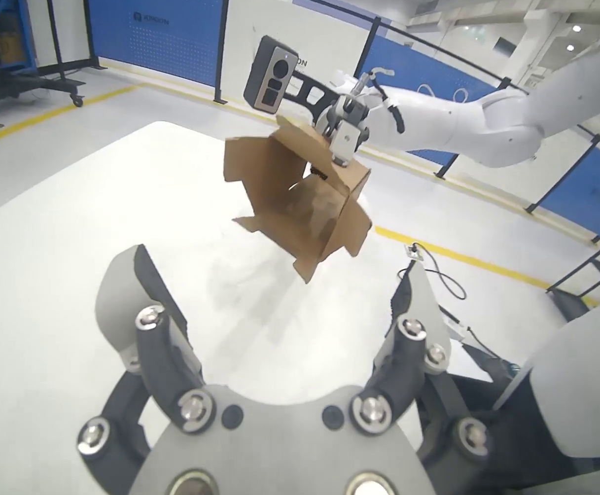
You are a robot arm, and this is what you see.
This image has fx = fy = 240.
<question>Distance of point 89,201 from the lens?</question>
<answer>It's 0.33 metres away.</answer>
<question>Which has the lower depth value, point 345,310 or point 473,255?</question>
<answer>I'd say point 345,310.</answer>
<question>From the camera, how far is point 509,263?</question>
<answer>Close to 1.99 metres.</answer>
